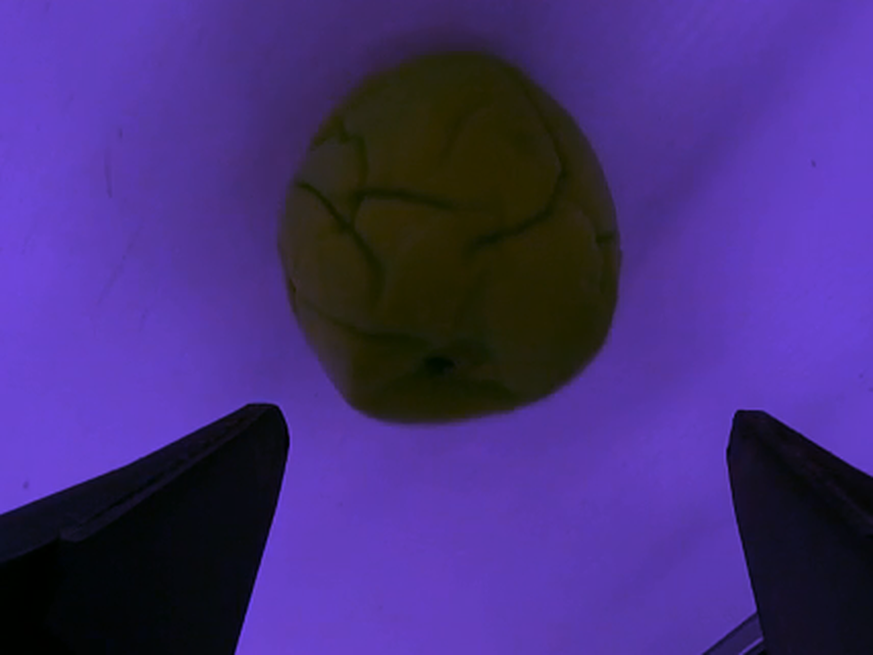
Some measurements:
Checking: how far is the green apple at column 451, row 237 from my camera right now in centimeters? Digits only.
13
